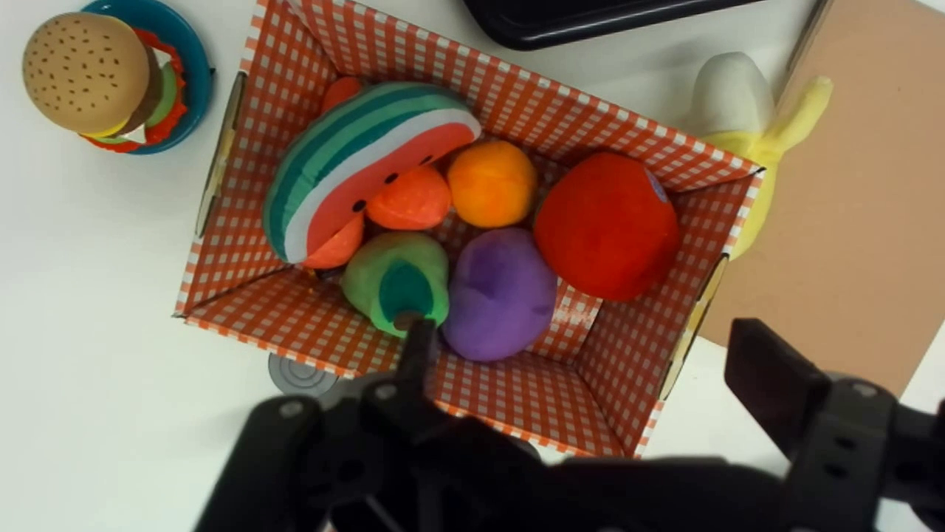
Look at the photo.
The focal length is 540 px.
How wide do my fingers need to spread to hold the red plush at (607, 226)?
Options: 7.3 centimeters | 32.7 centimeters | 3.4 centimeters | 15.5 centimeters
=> 7.3 centimeters
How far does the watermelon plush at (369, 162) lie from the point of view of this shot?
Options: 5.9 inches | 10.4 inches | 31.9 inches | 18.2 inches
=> 10.4 inches
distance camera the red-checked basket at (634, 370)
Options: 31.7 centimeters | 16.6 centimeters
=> 31.7 centimeters
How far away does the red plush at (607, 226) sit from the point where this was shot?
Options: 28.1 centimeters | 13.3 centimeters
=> 28.1 centimeters
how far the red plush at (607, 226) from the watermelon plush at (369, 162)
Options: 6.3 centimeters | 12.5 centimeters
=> 12.5 centimeters
